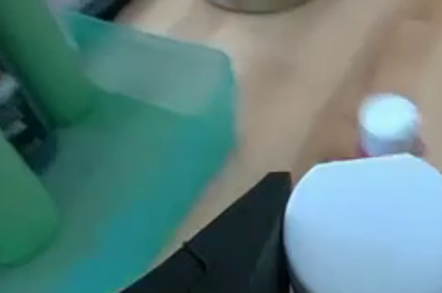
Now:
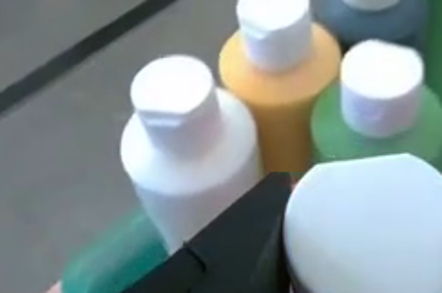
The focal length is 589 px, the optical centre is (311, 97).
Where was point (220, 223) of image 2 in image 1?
on the gripper
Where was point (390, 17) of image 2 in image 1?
out of view
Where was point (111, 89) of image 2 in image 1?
out of view
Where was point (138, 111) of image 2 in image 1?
out of view
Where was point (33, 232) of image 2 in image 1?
out of view
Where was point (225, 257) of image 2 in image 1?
on the gripper
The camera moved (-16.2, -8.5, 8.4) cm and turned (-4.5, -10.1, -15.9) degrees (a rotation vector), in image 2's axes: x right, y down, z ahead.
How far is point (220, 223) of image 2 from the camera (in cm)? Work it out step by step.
In image 1: it moves with the camera, so can't triangulate
Estimated depth ≈ 8.3 cm
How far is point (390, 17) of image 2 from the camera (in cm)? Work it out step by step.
In image 1: out of view, so can't triangulate
Estimated depth ≈ 25.0 cm
